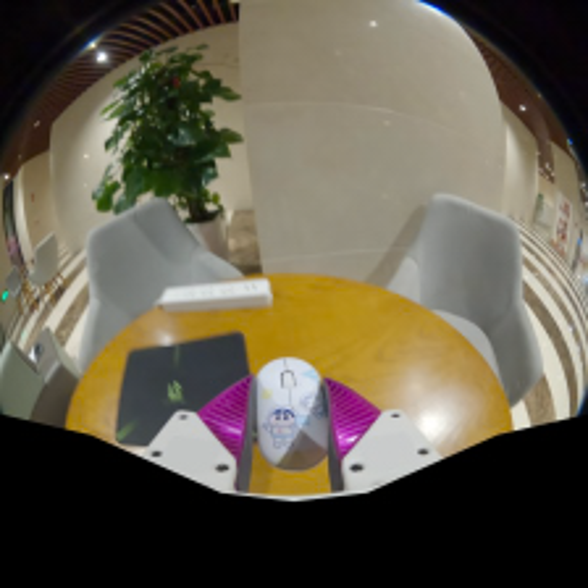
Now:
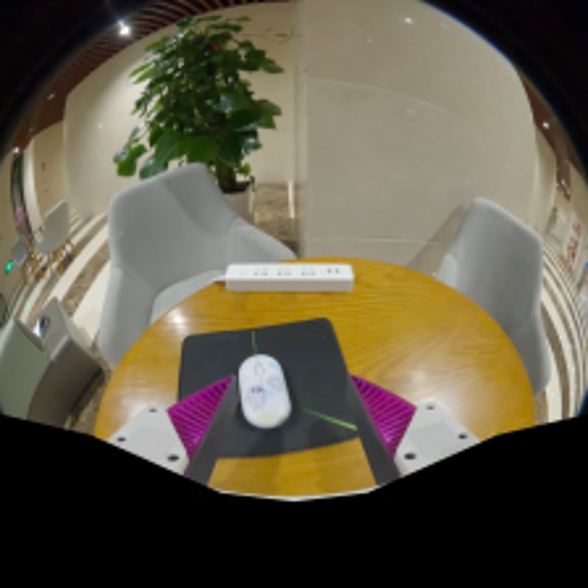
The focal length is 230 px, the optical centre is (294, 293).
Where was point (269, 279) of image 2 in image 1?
[195, 299]
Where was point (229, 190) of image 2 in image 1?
[200, 219]
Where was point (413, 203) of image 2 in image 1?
[365, 211]
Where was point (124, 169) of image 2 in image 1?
[102, 204]
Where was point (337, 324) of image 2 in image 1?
[250, 336]
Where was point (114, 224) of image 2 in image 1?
[91, 259]
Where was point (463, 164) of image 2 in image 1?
[416, 161]
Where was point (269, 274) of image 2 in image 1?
[195, 294]
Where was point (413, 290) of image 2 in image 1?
[339, 297]
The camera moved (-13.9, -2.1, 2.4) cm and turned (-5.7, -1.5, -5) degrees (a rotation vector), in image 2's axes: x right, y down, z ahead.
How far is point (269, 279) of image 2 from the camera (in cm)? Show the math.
Same point in image 1: (195, 299)
Lens distortion: too large to triangulate
Estimated depth ≈ 41.0 cm
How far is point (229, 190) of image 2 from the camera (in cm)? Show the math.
Same point in image 1: (200, 219)
Lens distortion: too large to triangulate
Estimated depth ≈ 152.1 cm
